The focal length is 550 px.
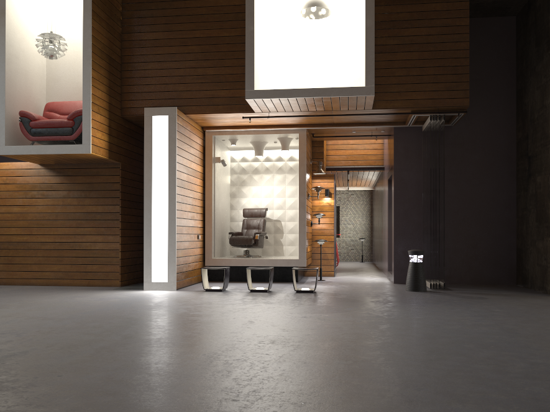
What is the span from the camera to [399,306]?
708cm

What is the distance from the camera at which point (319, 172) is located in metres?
11.8

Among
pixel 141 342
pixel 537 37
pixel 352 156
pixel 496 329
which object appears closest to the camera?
pixel 141 342

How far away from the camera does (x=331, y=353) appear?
425cm

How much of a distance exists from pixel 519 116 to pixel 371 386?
8393 mm

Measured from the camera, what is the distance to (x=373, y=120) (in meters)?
10.3

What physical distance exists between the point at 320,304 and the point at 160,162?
12.6 feet

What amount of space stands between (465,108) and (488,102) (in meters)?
1.48

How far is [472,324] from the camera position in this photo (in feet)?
18.6

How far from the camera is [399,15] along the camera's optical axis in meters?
9.41

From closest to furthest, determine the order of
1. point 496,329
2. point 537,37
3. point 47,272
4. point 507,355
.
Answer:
1. point 507,355
2. point 496,329
3. point 537,37
4. point 47,272

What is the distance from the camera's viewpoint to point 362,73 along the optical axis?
992cm

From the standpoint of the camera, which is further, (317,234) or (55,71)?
(317,234)

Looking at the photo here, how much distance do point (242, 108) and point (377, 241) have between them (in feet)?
26.6

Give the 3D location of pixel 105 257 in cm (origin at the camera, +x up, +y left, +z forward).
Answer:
(-93, 303, 986)

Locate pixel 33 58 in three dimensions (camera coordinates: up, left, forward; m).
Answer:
(2.59, 4.25, 9.84)

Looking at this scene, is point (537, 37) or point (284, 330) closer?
point (284, 330)

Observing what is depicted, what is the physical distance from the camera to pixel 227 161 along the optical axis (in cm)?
1234

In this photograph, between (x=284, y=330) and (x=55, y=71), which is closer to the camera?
(x=284, y=330)

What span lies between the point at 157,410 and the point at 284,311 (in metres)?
3.84

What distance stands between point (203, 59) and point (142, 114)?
146 centimetres

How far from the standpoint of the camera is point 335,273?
43.5 feet

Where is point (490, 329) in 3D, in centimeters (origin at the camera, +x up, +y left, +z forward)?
(-122, -211, 533)
